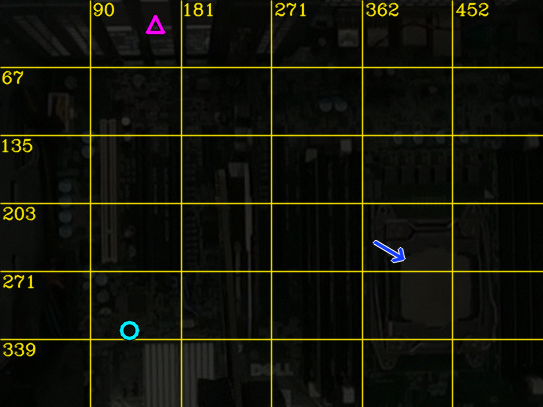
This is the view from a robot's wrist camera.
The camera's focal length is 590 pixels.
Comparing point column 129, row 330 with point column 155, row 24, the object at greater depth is point column 129, row 330.
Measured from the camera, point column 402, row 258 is 376 mm away.
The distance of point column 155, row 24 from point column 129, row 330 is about 185 mm.
